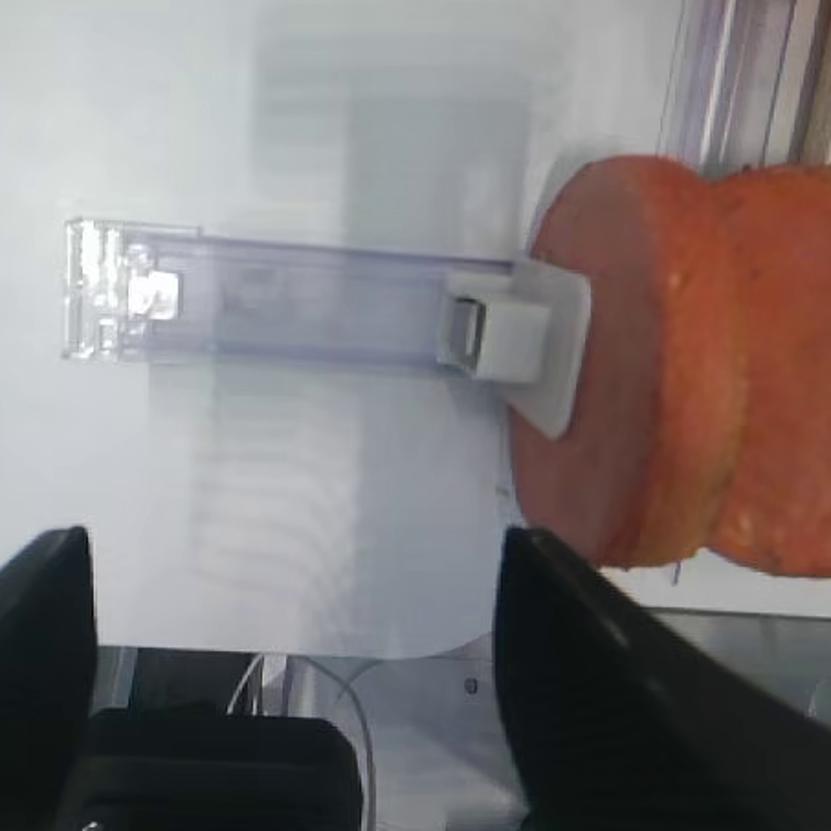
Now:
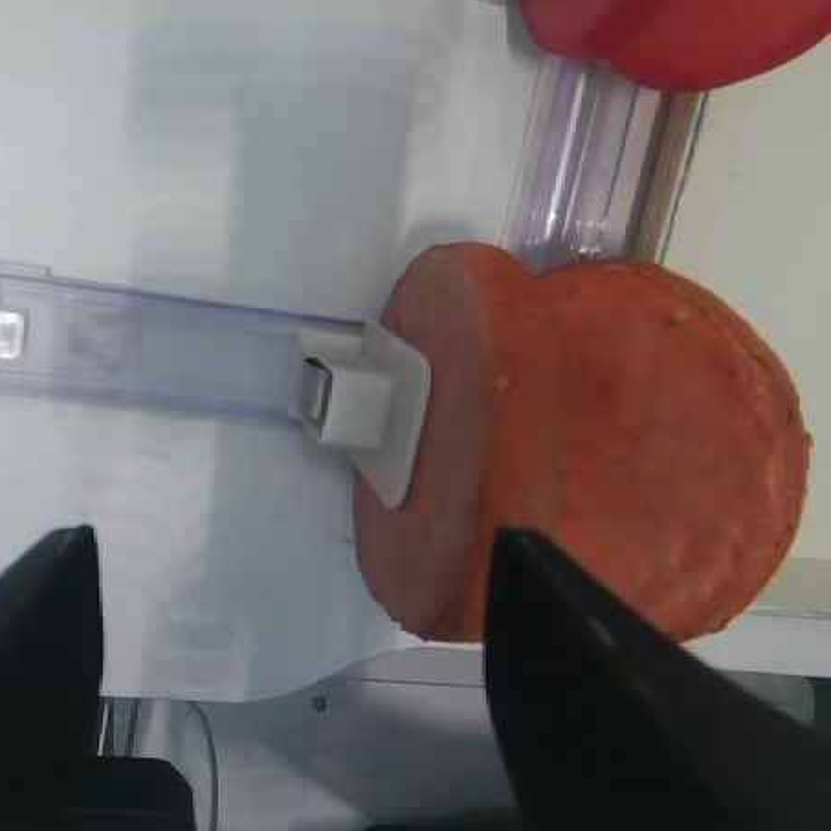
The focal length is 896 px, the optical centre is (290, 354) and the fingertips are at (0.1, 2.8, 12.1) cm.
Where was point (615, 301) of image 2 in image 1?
[785, 208]
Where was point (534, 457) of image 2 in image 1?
[714, 358]
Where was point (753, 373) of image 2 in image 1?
out of view
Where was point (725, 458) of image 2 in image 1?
out of view
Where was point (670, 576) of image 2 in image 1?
out of view
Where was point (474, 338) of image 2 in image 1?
[640, 242]
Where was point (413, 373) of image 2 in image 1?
[571, 296]
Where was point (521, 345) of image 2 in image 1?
[693, 242]
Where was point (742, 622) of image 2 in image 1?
out of view
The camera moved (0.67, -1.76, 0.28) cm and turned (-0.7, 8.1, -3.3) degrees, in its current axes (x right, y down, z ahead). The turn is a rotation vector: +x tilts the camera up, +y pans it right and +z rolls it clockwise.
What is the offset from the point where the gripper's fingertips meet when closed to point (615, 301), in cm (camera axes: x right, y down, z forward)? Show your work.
Same point in image 1: (785, 208)
Lens distortion: small
With the camera's turn undone = (785, 208) rotated by (0.7, -8.1, 3.3) degrees = (639, 230)
Parallax in y = 230 - 301 = -71 px
Pixels from centre = 230 - 354 = -124 px
Depth = (focal length * move down - pixels from centre * move ahead) / parallax = (896 * (-1.76) - (-124) * 0.28) / (-71) = (-1576.96 - (-34.72)) / (-71) = -1542.24 / (-71) = 21.7 cm
Right of the camera = (x - centre x) * depth / focal length = (615 - 290) * 21.7 / 896 = 7.9 cm
Down from the camera = (y - centre y) * depth / focal length = (301 - 354) * 21.7 / 896 = -1.3 cm
Offset = (right, down, depth) - fingertips = (7.9, -1.3, 21.7) - (0.1, 2.8, 12.1) = (7.8, -4.1, 9.6) cm
Between the fingers? no
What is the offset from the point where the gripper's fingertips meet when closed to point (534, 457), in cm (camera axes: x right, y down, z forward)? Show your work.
Same point in image 1: (714, 358)
Lens distortion: small
With the camera's turn undone = (714, 358) rotated by (0.7, -8.1, 3.3) degrees = (567, 367)
Parallax in y = 367 - 457 = -90 px
Pixels from centre = 367 - 354 = 13 px
Depth = (focal length * move down - pixels from centre * move ahead) / parallax = (896 * (-1.76) - 13 * 0.28) / (-90) = (-1576.96 - 3.64) / (-90) = -1580.6 / (-90) = 17.6 cm
Right of the camera = (x - centre x) * depth / focal length = (534 - 290) * 17.6 / 896 = 4.8 cm
Down from the camera = (y - centre y) * depth / focal length = (457 - 354) * 17.6 / 896 = 2.0 cm
Offset = (right, down, depth) - fingertips = (4.8, 2.0, 17.6) - (0.1, 2.8, 12.1) = (4.7, -0.8, 5.5) cm
Between the fingers? no
